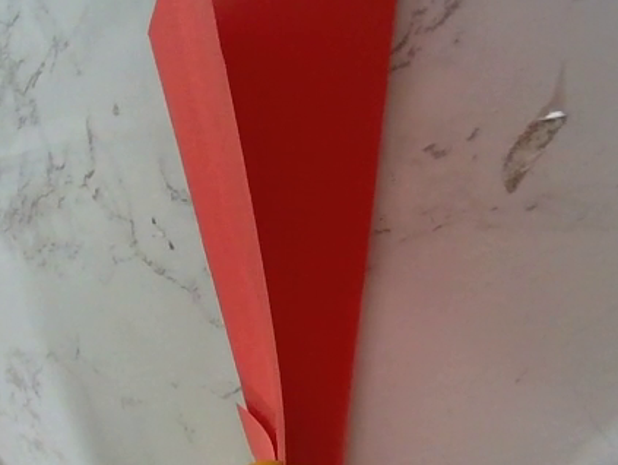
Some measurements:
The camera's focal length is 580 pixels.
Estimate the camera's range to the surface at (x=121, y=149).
18.1 cm
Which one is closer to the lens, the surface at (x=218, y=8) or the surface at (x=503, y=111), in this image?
The surface at (x=503, y=111)
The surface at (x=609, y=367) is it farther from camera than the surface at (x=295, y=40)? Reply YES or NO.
NO
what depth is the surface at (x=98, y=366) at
25.5 cm
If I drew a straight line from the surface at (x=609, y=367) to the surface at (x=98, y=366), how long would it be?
22.0 cm
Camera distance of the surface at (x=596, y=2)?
8.2 cm
